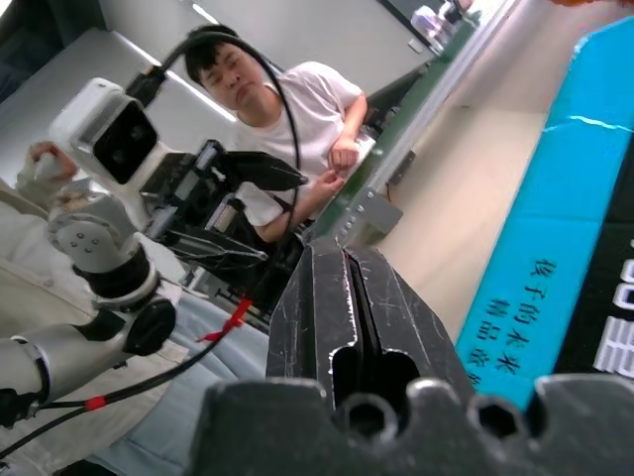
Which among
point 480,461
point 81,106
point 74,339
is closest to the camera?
point 480,461

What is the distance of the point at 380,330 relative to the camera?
6.7 centimetres

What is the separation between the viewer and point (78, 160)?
23.3 cm

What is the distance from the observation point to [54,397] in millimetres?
336

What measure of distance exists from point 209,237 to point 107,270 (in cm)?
16.2

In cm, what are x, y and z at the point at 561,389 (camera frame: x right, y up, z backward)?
(3.7, -2.3, -5.8)

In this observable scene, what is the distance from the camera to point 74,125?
220 mm

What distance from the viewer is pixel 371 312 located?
70 millimetres

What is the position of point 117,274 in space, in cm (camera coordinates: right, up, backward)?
(-17.8, -3.3, -35.4)

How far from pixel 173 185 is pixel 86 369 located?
0.23 meters

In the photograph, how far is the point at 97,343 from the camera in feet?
1.20

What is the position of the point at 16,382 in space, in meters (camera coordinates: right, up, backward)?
(-0.237, -0.115, -0.308)

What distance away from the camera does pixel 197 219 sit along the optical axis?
9.84 inches

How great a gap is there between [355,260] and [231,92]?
1004mm

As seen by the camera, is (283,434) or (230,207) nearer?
(283,434)

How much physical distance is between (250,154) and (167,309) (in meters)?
0.21

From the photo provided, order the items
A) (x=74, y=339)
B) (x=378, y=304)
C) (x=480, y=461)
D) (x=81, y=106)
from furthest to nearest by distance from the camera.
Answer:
(x=74, y=339) > (x=81, y=106) > (x=378, y=304) > (x=480, y=461)

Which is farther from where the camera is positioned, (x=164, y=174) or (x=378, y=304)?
(x=164, y=174)

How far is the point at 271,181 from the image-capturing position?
0.29 m

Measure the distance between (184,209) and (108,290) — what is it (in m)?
0.18

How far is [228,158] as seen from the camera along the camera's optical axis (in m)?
0.28

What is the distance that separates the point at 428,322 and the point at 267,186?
0.777 feet

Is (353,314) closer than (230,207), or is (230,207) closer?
(353,314)
